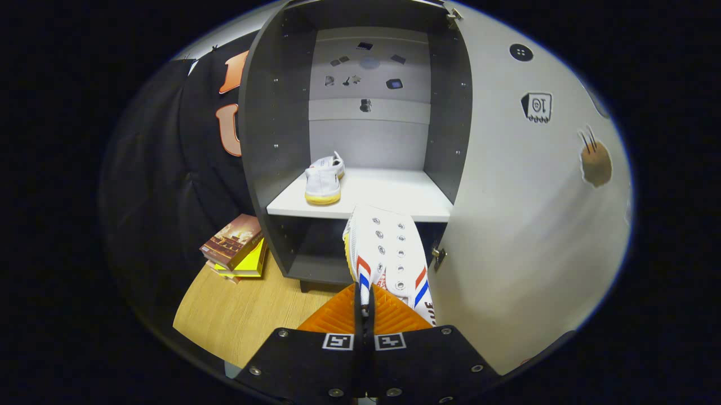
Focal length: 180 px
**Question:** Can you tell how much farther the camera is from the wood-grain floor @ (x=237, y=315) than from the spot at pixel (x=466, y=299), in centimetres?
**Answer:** ~10 cm

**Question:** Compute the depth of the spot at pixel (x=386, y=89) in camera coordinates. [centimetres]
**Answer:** ~38 cm

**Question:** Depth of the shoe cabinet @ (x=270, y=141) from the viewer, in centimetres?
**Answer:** ~27 cm

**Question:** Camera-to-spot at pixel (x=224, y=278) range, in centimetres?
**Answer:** ~42 cm

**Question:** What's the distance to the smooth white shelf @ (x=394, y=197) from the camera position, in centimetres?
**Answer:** ~33 cm

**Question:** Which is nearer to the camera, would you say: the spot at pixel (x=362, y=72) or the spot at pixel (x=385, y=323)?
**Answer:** the spot at pixel (x=385, y=323)

